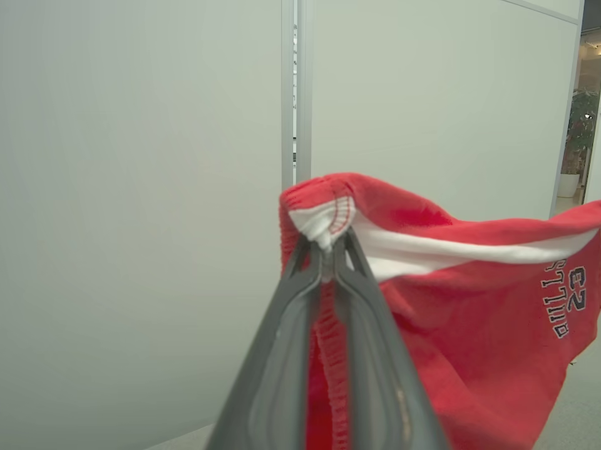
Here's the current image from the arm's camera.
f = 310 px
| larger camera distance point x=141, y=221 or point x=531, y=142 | Point x=531, y=142 |
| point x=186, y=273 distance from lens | 0.687 meters |
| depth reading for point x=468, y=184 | 1.081 meters |
